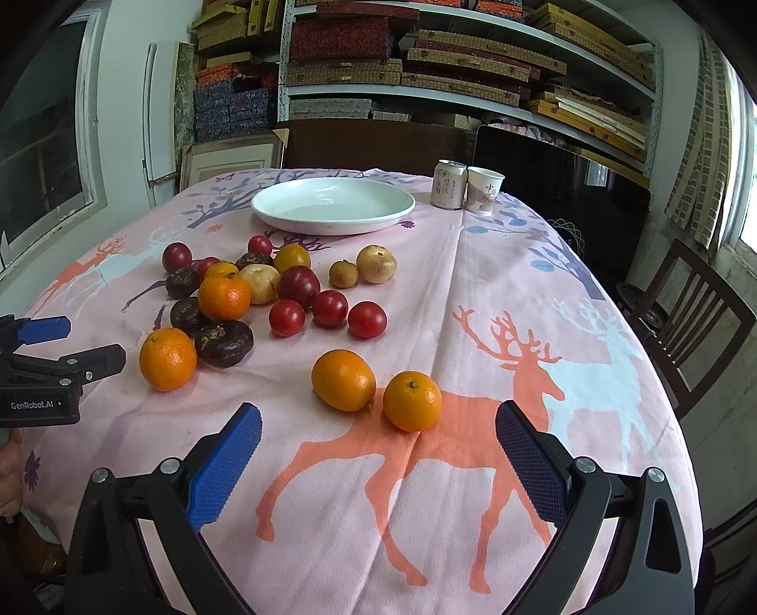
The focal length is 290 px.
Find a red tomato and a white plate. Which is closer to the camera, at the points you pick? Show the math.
Red tomato: at (366, 319), depth ≈ 22.0 cm
White plate: at (316, 206), depth ≈ 45.8 cm
Comparison: 22.0 < 45.8
Answer: red tomato
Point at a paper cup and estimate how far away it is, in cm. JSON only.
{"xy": [485, 182], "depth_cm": 45.6}
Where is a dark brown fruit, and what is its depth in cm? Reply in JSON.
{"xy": [222, 344], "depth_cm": 18.6}
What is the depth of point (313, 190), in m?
0.496
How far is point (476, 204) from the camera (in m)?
0.492
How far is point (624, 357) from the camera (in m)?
0.219
